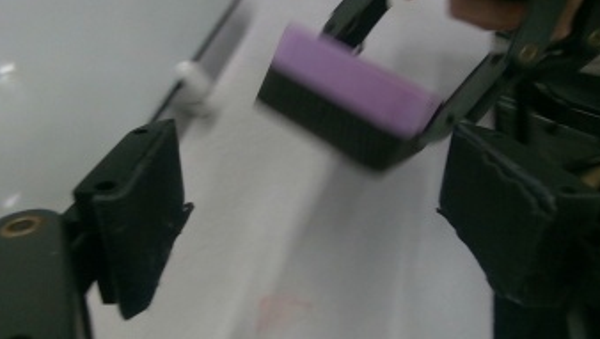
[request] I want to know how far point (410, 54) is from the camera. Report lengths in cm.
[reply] ~30.3 centimetres
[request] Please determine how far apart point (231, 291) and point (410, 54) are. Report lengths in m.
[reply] ~0.225 metres
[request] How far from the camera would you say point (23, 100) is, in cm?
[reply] ~14.4 centimetres
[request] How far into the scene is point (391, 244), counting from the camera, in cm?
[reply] ~21.2 centimetres
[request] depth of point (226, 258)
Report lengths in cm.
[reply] ~19.0 centimetres
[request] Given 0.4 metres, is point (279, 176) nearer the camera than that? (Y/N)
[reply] Y
